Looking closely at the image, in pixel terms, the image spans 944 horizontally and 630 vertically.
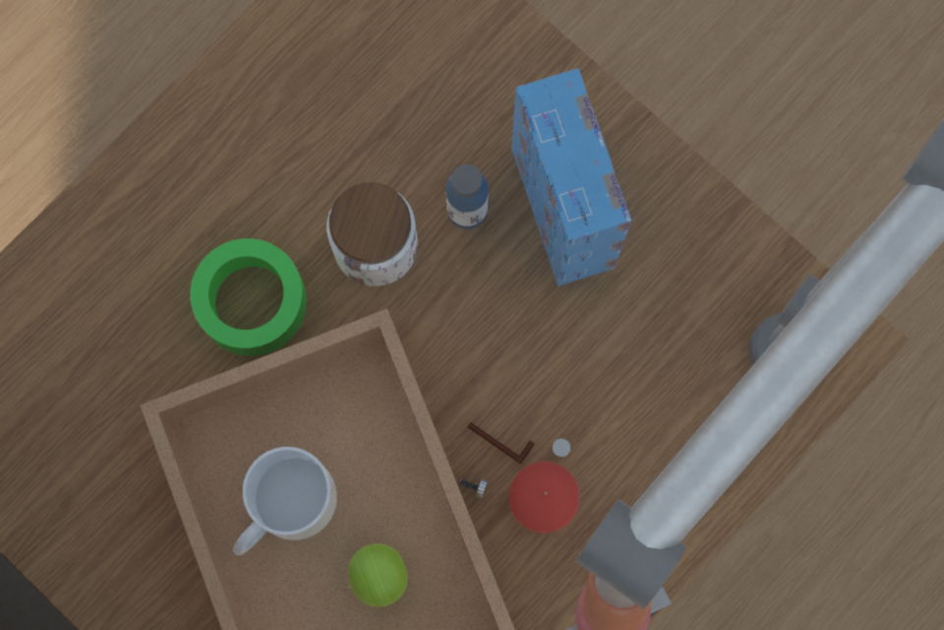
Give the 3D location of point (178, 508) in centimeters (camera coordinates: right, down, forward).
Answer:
(-28.4, 18.7, 168.4)

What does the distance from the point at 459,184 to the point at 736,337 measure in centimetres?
33.4

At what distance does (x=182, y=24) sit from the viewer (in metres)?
2.855

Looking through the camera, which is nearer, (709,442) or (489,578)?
(709,442)

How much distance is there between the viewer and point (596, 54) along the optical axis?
9.328 ft

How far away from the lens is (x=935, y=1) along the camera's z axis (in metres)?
2.859

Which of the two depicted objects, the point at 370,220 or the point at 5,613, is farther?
the point at 5,613

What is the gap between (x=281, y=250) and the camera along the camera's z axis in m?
1.760

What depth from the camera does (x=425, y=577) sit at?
1742 millimetres

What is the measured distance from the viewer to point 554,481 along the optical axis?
1699 millimetres

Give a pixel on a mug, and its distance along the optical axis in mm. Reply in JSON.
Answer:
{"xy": [286, 496], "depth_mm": 1753}

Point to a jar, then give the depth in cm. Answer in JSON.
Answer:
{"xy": [373, 233], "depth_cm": 170.4}

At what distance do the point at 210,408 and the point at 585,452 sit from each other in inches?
15.15

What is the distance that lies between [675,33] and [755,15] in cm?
13.7

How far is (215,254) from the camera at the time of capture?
69.25 inches

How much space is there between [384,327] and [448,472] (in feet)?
0.513

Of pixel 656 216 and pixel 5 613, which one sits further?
pixel 5 613

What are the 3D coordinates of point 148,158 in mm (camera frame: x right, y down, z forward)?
(-340, -164, 1828)

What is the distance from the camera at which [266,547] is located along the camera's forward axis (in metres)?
1.748
